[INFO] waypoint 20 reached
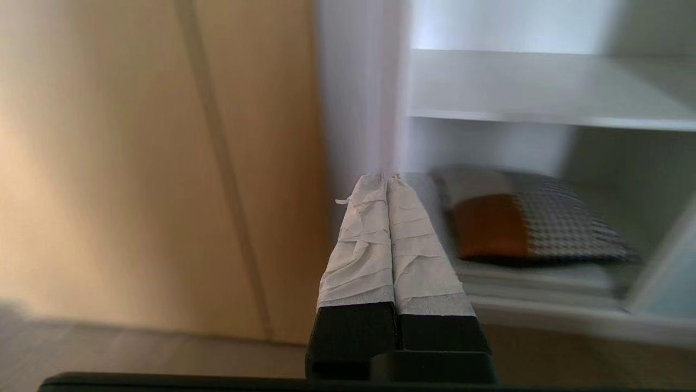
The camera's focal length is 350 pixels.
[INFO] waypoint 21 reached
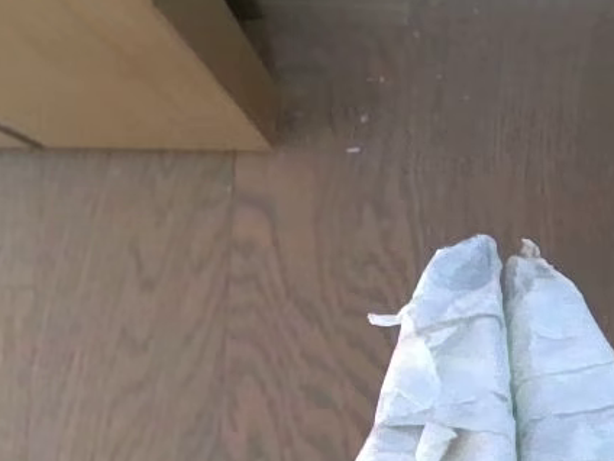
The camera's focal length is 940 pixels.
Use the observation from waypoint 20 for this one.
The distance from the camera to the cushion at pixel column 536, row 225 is 94 cm.
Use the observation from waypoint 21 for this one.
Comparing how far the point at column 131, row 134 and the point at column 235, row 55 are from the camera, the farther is the point at column 131, row 134.
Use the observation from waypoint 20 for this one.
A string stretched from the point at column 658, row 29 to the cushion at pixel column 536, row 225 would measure 65 cm.
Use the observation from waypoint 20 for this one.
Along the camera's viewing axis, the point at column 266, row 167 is 57 cm out.
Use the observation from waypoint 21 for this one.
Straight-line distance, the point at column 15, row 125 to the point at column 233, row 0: 17 cm.
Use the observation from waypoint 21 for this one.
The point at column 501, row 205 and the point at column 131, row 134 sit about 25 cm from each other.
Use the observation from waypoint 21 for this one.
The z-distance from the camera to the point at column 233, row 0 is 66 cm.
